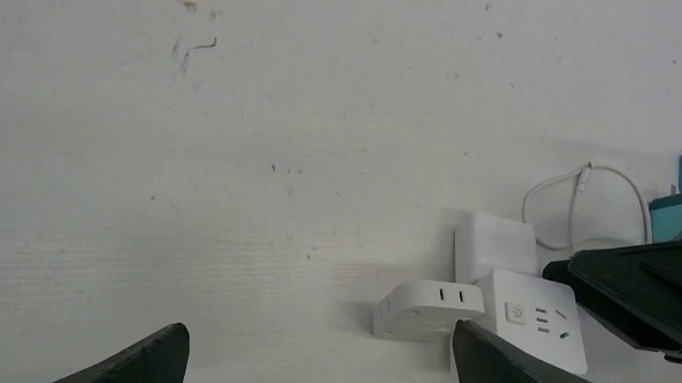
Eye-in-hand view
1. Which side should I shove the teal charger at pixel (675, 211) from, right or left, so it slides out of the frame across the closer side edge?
left
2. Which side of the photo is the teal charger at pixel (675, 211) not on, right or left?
left
